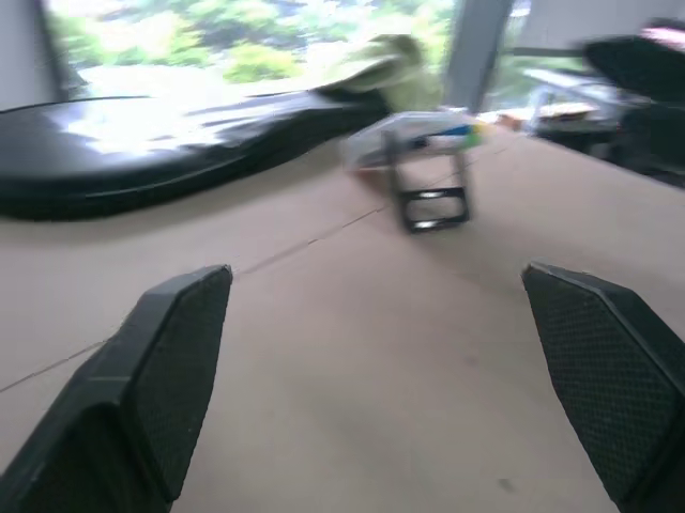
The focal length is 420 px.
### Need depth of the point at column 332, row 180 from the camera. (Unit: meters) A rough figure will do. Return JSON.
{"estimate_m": 0.44}

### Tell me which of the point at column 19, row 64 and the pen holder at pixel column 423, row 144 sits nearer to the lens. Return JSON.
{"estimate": "pen holder at pixel column 423, row 144"}

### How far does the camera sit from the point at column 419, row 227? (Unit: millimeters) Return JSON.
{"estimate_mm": 377}

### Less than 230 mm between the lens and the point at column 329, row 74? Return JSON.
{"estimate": false}

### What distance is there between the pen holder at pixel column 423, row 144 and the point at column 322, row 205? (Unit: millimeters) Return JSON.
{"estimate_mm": 105}

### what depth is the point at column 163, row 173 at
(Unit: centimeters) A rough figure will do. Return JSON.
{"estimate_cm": 33}

